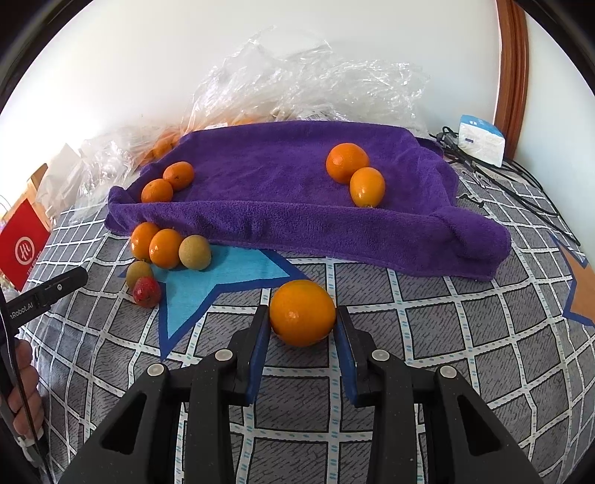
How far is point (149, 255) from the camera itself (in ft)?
0.544

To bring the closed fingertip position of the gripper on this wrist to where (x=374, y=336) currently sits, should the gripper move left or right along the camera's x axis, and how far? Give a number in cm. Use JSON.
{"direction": "right", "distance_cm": 4.0}

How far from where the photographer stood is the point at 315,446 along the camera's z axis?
0.268ft

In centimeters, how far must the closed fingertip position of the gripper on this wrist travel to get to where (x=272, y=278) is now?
4.0

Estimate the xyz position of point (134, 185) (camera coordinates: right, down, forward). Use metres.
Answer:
(-0.202, -0.082, 0.214)

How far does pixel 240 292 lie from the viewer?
5.91 inches

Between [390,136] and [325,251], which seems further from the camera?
[390,136]

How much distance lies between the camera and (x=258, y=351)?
8.3cm

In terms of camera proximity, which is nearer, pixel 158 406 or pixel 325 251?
pixel 158 406

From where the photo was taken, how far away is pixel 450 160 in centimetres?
27.2

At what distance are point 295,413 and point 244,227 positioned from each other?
0.414 ft

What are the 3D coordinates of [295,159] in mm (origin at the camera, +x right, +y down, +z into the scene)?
(-7, -115, 265)

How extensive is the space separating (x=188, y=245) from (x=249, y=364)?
0.113 metres

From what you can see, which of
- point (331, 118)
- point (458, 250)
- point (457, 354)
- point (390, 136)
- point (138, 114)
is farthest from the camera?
point (138, 114)

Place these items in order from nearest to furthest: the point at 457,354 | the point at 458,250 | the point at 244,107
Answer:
the point at 457,354, the point at 458,250, the point at 244,107

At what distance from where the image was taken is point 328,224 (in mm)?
148

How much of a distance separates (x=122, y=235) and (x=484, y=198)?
0.425m

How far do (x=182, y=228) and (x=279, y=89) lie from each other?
32.5 centimetres

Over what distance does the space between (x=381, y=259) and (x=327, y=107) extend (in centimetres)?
27.8

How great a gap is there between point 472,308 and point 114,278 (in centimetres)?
29.8

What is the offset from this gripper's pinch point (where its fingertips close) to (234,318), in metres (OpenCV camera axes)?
(-0.043, 0.005, 0.007)

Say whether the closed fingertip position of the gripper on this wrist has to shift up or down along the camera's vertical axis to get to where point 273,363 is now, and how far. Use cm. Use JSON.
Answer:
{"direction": "down", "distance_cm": 2.3}

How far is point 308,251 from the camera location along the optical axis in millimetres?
165

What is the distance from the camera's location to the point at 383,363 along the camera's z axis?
72mm

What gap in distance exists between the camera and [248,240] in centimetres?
17.1

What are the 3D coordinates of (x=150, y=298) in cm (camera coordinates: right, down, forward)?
(-10.8, 3.2, 13.6)

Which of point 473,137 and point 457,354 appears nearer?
point 457,354
